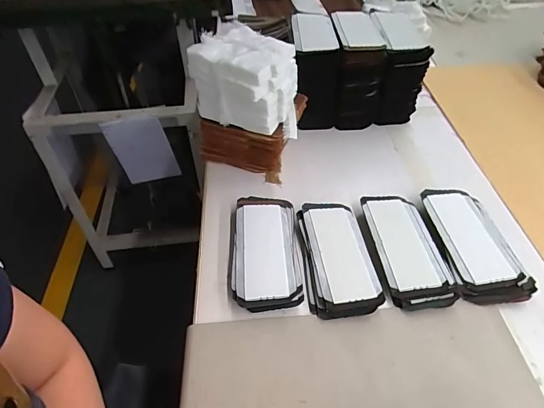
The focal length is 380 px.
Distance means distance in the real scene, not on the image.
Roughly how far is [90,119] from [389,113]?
681 mm

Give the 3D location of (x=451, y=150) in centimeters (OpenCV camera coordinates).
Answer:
(29.6, -8.8, 62.0)

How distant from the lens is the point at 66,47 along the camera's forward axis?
103.2 cm

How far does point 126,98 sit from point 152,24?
0.252 m

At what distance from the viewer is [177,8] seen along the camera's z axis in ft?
2.592

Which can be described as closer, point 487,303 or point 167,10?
point 487,303

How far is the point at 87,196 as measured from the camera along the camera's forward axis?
114.5cm

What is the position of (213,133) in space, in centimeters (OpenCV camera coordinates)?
(-8.9, -10.7, 56.9)

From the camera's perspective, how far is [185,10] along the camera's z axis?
0.808 m

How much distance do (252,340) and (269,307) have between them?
41 millimetres

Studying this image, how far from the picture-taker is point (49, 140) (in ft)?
2.992

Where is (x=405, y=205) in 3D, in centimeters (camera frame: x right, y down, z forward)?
(19.6, 0.2, 55.2)

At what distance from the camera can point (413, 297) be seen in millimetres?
451

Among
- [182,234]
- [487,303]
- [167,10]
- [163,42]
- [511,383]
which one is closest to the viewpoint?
[511,383]

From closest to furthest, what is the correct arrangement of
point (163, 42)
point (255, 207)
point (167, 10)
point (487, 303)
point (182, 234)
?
point (487, 303) < point (255, 207) < point (167, 10) < point (163, 42) < point (182, 234)

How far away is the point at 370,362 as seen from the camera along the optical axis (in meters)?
0.408

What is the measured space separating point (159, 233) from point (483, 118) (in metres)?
0.967

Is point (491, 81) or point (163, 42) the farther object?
point (163, 42)

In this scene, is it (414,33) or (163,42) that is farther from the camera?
(163,42)

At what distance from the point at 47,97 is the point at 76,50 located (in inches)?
6.37

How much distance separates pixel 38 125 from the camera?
0.886 meters

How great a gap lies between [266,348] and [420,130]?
1.550 ft

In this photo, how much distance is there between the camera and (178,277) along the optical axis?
130.0 cm
